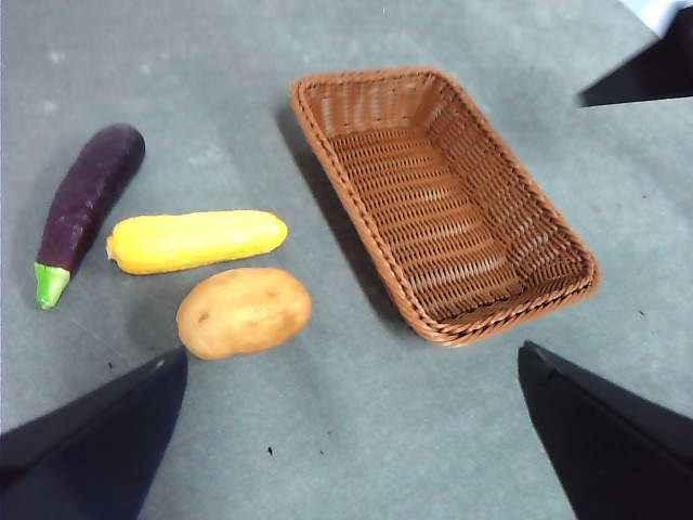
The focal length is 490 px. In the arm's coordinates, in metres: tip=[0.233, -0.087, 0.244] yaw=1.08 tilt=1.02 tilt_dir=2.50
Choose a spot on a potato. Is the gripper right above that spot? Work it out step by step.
Potato: pixel (244, 312)
Where the gripper would land: (270, 519)
Error right in the image ≈ -0.035 m
Error up in the image ≈ 0.112 m
Image right, in the arm's axes = (cos(yaw), sin(yaw)) = (cos(1.08), sin(1.08)) = (0.471, 0.882)
Image up, in the arm's axes = (-sin(yaw), cos(yaw)) = (-0.882, 0.471)
Move = error right × image right + error up × image up = -0.035 × (0.471, 0.882) + 0.112 × (-0.882, 0.471) = (-0.115, 0.022) m
Goal = tip + move = (0.233, -0.087) + (-0.115, 0.022) = (0.118, -0.065) m
Distance to move = √((-0.115)² + 0.022²) = 0.117 m
Lined up (within 0.02 m)? 0.117 ≥ 0.02, so no
